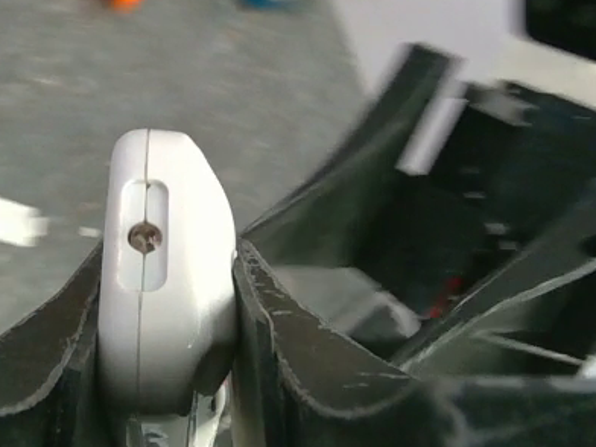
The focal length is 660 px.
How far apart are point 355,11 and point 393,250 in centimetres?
58.0

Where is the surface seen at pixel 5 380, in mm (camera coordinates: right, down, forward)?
(-33, 18, 71)

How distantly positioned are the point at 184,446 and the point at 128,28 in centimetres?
42.4

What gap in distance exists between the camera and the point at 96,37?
0.445 meters

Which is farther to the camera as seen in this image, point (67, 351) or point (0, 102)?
point (0, 102)

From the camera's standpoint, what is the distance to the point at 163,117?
484 mm

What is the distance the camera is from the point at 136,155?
102mm

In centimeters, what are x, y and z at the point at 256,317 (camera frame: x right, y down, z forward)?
(-0.7, 1.4, 10.0)

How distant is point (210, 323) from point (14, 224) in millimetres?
302

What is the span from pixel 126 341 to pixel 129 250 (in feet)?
0.044

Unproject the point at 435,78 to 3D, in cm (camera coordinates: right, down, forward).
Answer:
(5.4, -5.9, 27.1)

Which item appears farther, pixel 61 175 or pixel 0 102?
pixel 61 175

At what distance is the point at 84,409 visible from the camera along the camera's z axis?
80mm

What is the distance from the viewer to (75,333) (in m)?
0.090

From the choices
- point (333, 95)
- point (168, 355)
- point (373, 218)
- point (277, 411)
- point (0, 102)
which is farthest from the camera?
point (333, 95)

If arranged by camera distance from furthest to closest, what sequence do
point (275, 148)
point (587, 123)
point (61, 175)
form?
1. point (275, 148)
2. point (61, 175)
3. point (587, 123)

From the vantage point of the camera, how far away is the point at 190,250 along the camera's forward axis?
98 millimetres

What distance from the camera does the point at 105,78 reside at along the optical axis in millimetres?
444

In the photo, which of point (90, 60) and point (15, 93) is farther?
point (90, 60)

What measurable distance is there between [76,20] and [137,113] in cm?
7.8

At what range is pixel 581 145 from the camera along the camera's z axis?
9.77 inches

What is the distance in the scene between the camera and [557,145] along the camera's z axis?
0.254 metres
